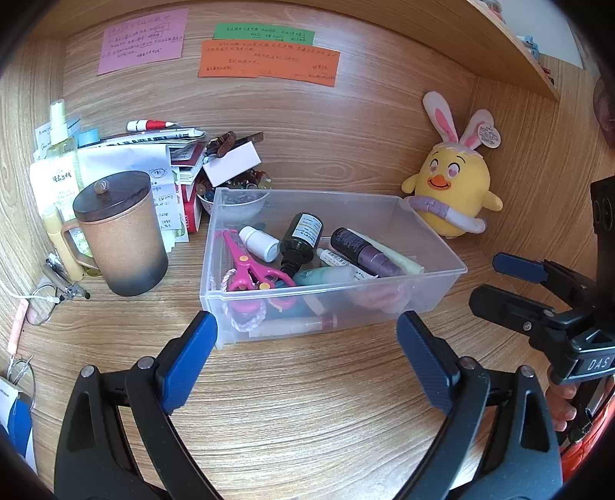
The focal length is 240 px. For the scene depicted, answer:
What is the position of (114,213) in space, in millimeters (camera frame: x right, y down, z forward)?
(-161, -29, 147)

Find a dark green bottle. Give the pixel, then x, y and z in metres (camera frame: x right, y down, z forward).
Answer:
[304, 240], at (-0.003, -0.008, 0.260)

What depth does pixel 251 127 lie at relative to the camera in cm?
32.3

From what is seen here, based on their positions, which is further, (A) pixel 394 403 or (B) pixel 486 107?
(B) pixel 486 107

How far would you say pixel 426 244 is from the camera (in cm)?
27.3

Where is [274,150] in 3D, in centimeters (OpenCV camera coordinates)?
(-5.2, -15.8, 35.8)

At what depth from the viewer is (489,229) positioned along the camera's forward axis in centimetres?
37.1

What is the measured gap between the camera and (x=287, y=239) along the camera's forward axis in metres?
0.27

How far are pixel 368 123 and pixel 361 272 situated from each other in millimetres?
285

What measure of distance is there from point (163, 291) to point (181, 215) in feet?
0.33

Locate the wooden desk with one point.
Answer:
(308, 404)

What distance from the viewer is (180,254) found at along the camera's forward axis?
0.898 feet

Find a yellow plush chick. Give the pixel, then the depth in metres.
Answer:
[454,196], 0.333 metres

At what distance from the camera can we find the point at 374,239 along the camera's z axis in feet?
1.19

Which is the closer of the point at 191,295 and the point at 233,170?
the point at 191,295

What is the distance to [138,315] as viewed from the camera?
0.19 meters

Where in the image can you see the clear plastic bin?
[331, 304]

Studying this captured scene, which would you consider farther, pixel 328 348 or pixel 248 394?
pixel 328 348

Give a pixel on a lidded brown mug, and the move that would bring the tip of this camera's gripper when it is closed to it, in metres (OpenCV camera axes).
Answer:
(119,235), offset (-0.166, -0.047, 0.031)

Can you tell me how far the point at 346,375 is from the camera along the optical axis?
0.615 feet

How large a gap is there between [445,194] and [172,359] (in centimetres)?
41.6

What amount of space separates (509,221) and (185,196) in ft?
1.76
